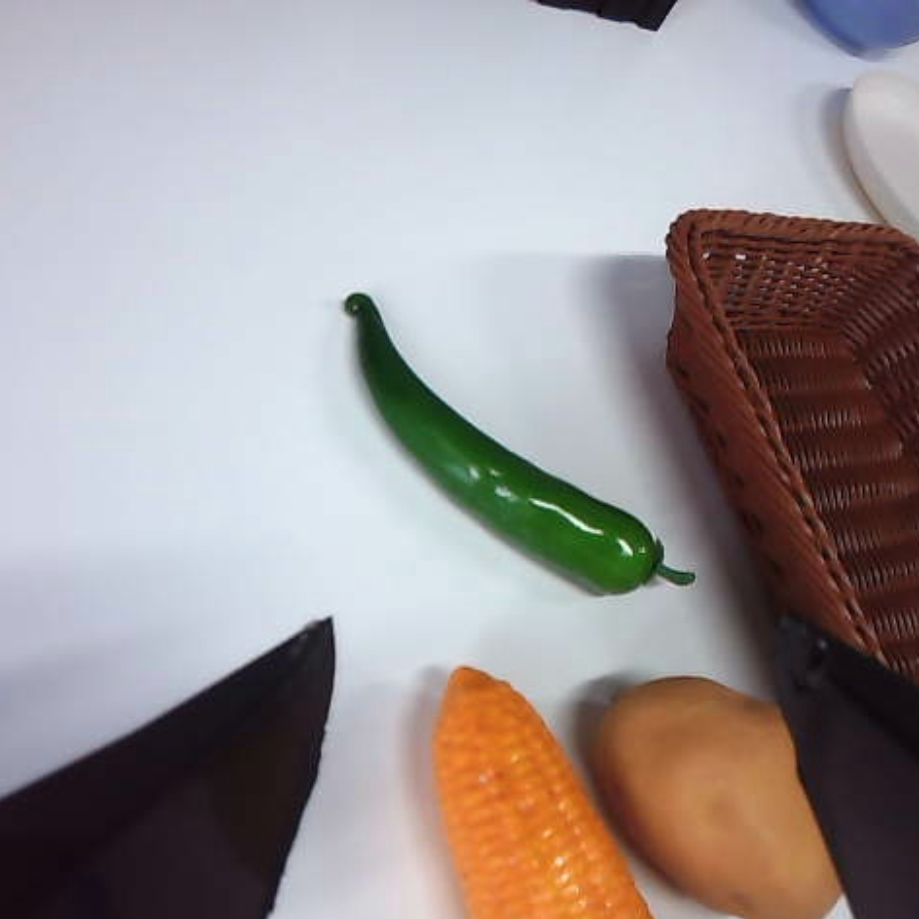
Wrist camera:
The cucumber near (x=499, y=474) is how far from the camera? Reply in plain English. -> The camera sees the cucumber near (x=499, y=474) at a depth of 0.324 m.
Compute the lateral displacement of the cucumber near (x=499, y=474) from the center of the fingertips. Reply in plain English. -> The left/right displacement of the cucumber near (x=499, y=474) relative to the tool tip is 0.021 m to the left.
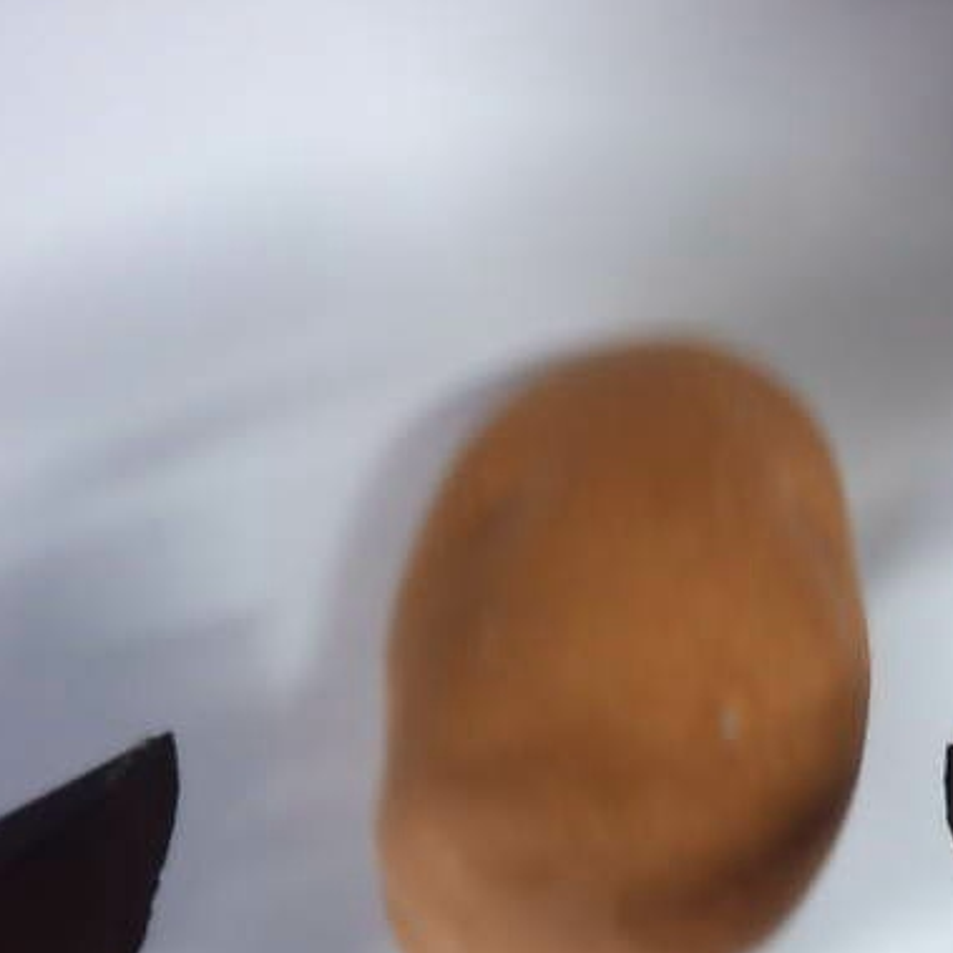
The potato is how far from the camera? Reply in plain English. -> The camera sees the potato at a depth of 0.141 m.
Compute the lateral displacement of the potato from the center of the fingertips. Reply in plain English. -> The left/right displacement of the potato relative to the tool tip is 0.007 m to the right.
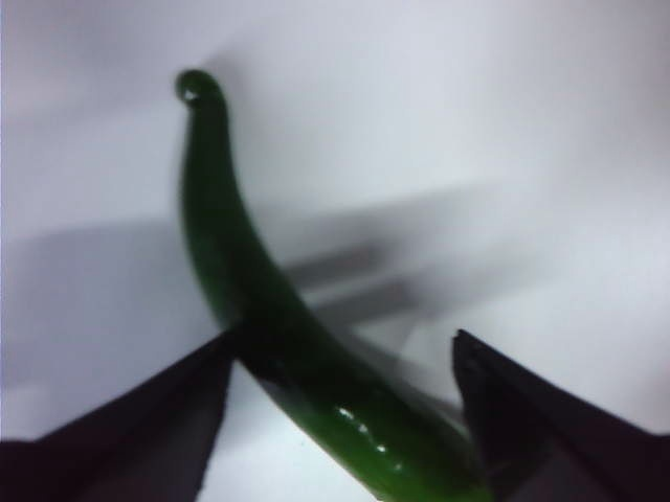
The cucumber near (x=282, y=324) is how far from the camera? Reply in plain English. -> The camera sees the cucumber near (x=282, y=324) at a depth of 0.118 m.
Compute the lateral displacement of the cucumber near (x=282, y=324) from the center of the fingertips. Reply in plain English. -> The left/right displacement of the cucumber near (x=282, y=324) relative to the tool tip is 0.015 m to the left.
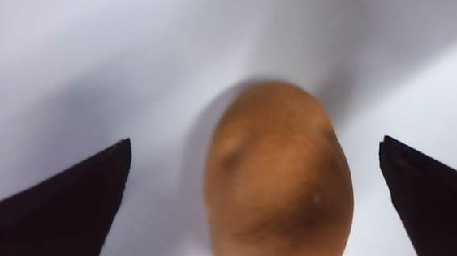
The potato near (x=277, y=177) is how far from the camera? Reply in plain English. -> The camera sees the potato near (x=277, y=177) at a depth of 0.152 m.
Compute the lateral displacement of the potato near (x=277, y=177) from the center of the fingertips. Reply in plain English. -> The left/right displacement of the potato near (x=277, y=177) relative to the tool tip is 0.008 m to the right.
